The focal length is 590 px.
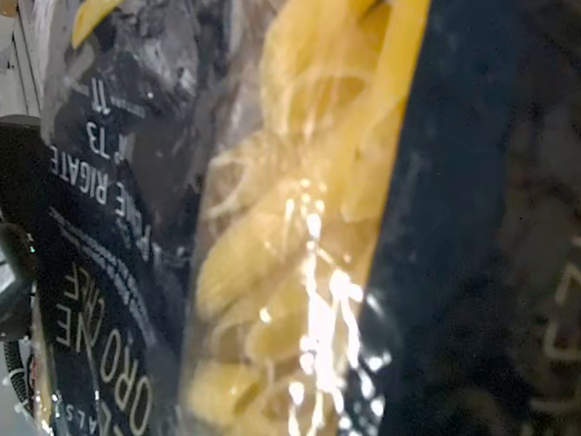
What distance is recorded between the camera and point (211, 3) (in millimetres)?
92

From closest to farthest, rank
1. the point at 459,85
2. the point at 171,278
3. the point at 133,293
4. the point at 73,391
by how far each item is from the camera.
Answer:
the point at 459,85
the point at 171,278
the point at 133,293
the point at 73,391

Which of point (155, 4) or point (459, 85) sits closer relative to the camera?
point (459, 85)

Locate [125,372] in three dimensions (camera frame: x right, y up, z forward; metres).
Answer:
(-0.033, -0.030, 0.133)

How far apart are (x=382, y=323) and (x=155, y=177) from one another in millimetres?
60

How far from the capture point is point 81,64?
14.0 cm

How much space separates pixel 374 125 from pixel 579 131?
22mm

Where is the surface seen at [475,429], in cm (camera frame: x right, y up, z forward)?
(2.1, -2.2, 6.4)

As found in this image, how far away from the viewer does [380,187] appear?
6.5cm

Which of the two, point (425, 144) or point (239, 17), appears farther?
point (239, 17)

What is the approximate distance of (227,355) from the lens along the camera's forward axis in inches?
3.46

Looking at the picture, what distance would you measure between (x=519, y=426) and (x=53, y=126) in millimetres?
142

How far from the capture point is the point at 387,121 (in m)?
0.063

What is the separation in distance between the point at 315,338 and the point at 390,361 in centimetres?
1.2

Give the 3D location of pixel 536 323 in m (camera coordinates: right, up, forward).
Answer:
(0.027, -0.011, 0.061)

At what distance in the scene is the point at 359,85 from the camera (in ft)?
0.218

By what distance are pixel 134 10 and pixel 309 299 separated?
0.230 ft

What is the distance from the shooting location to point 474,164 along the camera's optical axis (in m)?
0.059

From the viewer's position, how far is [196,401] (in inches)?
3.76

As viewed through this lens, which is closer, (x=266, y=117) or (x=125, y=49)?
(x=266, y=117)

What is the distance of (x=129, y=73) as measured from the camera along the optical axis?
12.0cm

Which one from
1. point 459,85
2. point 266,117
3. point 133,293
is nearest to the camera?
point 459,85

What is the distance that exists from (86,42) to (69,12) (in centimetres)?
1.7
